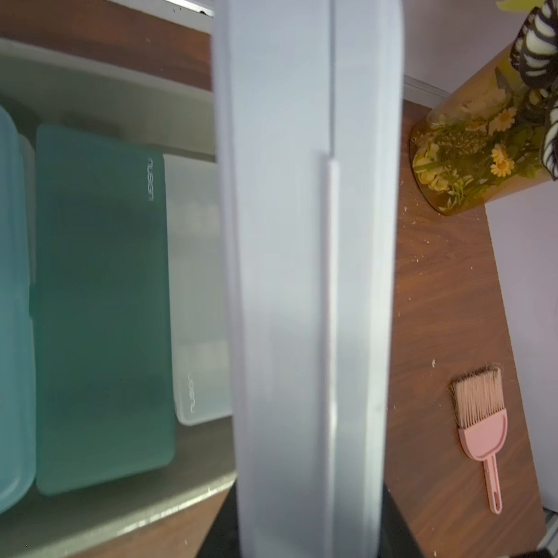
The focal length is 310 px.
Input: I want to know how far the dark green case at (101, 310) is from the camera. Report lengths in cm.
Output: 19.1 cm
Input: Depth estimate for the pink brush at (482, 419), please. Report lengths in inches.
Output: 18.6 in
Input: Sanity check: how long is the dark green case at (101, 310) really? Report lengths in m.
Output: 0.200 m
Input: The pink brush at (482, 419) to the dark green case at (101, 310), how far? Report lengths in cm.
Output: 50.9 cm
